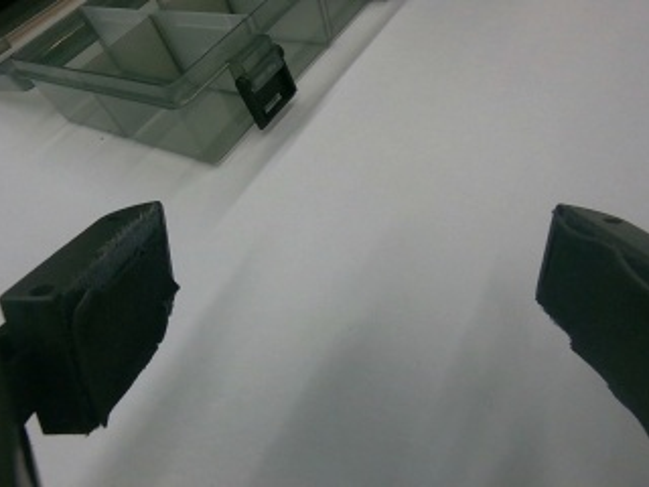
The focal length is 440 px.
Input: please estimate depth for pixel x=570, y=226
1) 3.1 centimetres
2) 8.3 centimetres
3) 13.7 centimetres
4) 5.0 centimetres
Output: 2)
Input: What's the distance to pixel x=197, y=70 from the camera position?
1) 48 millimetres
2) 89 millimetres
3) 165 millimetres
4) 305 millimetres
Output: 3)
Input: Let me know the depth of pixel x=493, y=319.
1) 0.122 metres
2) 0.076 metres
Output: 1)
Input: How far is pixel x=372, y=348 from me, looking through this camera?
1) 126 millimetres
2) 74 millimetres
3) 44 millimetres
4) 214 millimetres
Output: 1)
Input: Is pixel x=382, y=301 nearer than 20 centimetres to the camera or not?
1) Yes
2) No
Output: 1)
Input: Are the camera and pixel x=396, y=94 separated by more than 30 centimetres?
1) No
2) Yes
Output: 1)
